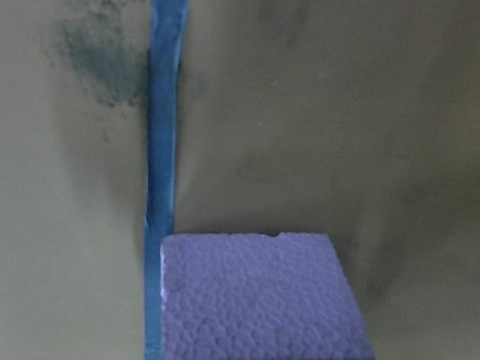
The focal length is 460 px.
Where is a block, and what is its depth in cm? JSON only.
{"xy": [267, 353], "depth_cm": 11.8}
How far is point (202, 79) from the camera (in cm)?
13.6
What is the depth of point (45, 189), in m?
0.154
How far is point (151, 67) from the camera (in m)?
0.133
